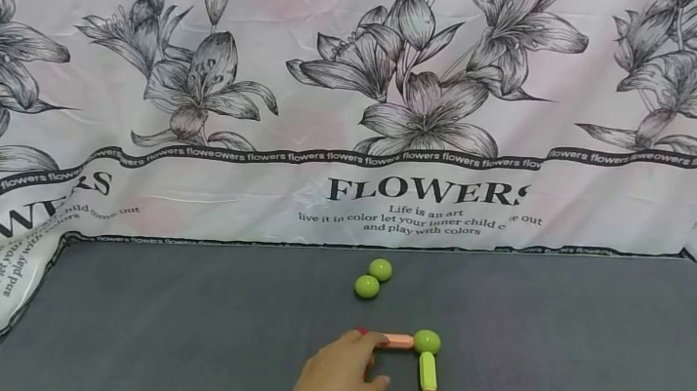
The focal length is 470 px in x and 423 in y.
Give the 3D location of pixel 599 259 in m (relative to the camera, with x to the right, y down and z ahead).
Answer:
(0.402, 0.113, 0.775)

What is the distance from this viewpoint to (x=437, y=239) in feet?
2.480

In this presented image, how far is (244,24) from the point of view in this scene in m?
0.521

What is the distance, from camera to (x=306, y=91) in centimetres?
57.8

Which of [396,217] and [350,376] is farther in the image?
[396,217]

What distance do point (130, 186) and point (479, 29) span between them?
52.4cm

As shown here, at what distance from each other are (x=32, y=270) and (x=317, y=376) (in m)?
0.477

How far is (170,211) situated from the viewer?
0.724 meters

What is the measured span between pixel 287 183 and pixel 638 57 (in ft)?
1.564

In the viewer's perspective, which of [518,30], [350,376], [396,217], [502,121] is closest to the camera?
[350,376]

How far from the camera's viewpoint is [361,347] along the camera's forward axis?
1.700ft

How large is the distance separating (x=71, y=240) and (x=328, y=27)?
575 mm

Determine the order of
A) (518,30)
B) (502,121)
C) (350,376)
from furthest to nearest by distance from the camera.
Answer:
1. (502,121)
2. (518,30)
3. (350,376)

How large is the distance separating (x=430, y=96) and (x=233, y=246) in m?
0.408

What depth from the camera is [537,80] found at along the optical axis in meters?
0.572

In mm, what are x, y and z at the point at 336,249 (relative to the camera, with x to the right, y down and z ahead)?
(-20, 96, 764)

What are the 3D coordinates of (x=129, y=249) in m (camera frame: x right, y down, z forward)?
(-0.353, 0.096, 0.758)

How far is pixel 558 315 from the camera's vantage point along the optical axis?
2.231 ft

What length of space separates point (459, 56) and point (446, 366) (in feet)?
1.402

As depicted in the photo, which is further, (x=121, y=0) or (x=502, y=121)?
(x=502, y=121)

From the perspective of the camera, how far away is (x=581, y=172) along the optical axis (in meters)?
0.675

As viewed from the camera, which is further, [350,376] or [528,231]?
[528,231]

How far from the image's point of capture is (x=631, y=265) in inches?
30.22
